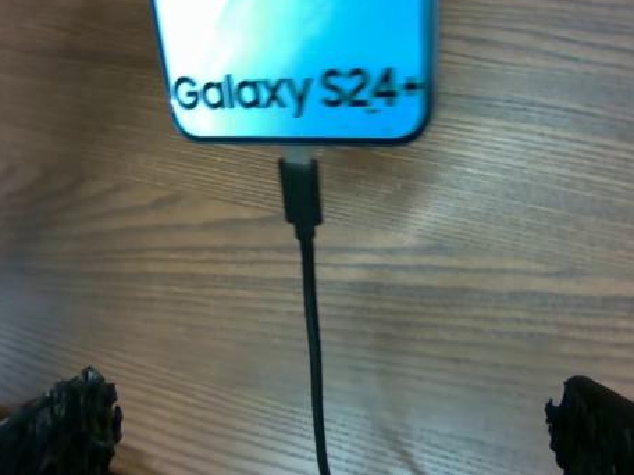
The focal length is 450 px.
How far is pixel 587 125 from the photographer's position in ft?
0.802

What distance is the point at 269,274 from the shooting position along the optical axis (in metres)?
0.299

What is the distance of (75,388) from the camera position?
85mm

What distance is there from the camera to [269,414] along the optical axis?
0.986ft

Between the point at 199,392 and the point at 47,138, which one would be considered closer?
the point at 199,392

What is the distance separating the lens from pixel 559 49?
9.76 inches

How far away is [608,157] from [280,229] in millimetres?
199

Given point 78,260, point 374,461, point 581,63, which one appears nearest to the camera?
point 581,63

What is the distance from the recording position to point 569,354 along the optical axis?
0.249 metres

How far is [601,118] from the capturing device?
0.242m

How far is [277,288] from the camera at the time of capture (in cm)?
29.7

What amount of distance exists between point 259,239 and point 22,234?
0.194m

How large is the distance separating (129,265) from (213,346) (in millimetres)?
84

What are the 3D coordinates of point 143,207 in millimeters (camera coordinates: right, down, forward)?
(-121, -21, 325)

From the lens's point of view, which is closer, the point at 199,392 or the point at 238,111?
the point at 238,111

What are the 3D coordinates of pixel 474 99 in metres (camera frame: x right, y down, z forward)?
(0.094, -0.082, 0.261)

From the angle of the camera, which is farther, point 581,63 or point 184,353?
point 184,353

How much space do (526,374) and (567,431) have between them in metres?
0.185

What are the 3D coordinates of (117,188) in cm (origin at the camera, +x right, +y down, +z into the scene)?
(-14.2, -3.5, 33.1)

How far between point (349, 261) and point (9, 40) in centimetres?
31.5

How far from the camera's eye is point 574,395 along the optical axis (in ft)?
0.285

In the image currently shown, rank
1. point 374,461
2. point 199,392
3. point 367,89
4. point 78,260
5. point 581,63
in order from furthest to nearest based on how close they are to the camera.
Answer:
point 78,260
point 199,392
point 374,461
point 581,63
point 367,89
